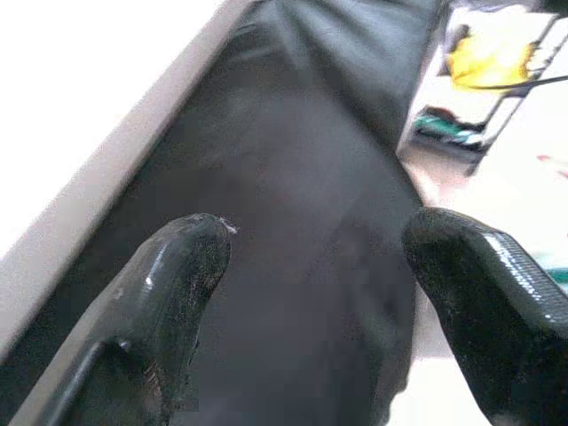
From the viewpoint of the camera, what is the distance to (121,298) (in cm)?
6.1

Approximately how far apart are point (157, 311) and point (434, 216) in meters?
0.068

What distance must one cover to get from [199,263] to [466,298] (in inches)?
2.23

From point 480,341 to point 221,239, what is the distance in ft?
0.209

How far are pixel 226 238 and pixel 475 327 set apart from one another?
0.065 metres

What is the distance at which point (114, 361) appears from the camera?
0.179 ft

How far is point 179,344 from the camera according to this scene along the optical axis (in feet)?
0.227

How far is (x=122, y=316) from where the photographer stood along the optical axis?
58 millimetres

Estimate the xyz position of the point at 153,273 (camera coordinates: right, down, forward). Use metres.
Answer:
(-0.024, 0.011, 0.066)

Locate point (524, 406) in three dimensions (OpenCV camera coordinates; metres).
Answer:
(0.041, 0.033, 0.061)

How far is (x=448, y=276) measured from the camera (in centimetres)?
8.0

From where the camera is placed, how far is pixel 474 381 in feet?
0.231

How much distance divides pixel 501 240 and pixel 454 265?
0.011 m

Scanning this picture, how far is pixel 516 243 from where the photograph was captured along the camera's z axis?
0.238ft

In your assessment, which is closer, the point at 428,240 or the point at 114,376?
the point at 114,376

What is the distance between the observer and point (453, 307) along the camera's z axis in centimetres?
7.8

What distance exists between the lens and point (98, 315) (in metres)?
0.059

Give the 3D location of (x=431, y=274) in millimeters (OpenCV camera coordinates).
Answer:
(36, 15, 87)

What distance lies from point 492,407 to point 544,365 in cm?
1.6
